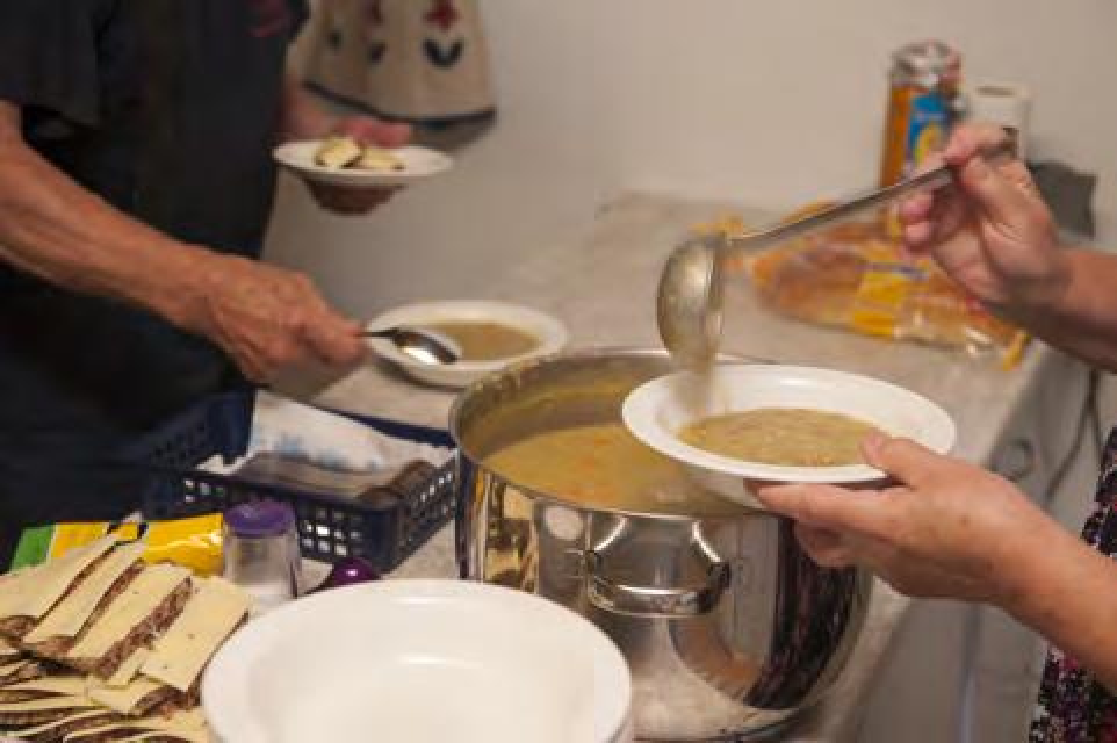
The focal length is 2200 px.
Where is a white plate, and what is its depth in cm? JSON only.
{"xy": [776, 393], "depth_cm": 149.9}
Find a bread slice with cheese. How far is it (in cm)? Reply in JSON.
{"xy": [131, 621], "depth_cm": 136.1}
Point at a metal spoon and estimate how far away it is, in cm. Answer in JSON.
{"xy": [707, 261], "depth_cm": 151.3}
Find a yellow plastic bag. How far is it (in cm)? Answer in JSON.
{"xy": [872, 291], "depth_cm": 208.9}
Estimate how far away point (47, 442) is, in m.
1.961
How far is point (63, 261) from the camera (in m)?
1.767
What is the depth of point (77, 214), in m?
1.757
